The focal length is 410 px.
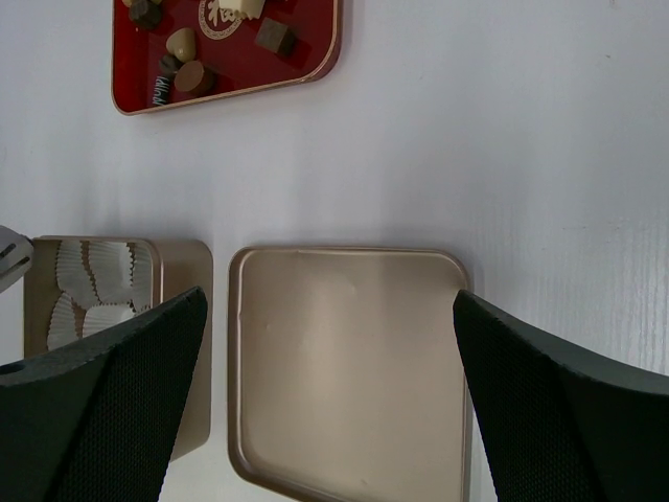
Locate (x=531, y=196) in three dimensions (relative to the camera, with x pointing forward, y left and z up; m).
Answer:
(0.236, -0.113, 0.032)

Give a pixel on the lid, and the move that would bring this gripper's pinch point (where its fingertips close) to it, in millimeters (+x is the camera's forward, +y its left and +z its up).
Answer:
[346, 355], offset (142, -10, -56)

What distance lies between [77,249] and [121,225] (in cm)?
4.5

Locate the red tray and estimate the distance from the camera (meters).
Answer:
(246, 72), 0.330 meters

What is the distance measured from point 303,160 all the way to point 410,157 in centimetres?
8.3

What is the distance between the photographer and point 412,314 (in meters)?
0.269

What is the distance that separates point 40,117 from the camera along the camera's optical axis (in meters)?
0.474

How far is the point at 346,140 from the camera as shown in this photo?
0.291 metres

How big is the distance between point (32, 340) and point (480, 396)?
43.5 centimetres

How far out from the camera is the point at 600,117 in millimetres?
220

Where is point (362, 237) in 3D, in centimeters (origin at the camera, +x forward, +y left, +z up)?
(28.6, -1.8, 0.9)

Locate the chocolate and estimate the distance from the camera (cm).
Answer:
(187, 65), 33.9 cm

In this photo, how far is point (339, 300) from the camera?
294 mm

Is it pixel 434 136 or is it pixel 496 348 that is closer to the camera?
pixel 496 348

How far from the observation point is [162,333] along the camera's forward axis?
0.113m

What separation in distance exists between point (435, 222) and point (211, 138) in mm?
207

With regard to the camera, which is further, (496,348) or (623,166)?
(623,166)

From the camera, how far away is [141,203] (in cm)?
39.2

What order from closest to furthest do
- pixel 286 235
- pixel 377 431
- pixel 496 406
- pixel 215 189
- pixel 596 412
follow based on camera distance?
pixel 596 412
pixel 496 406
pixel 377 431
pixel 286 235
pixel 215 189

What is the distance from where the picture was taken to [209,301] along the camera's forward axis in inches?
13.57
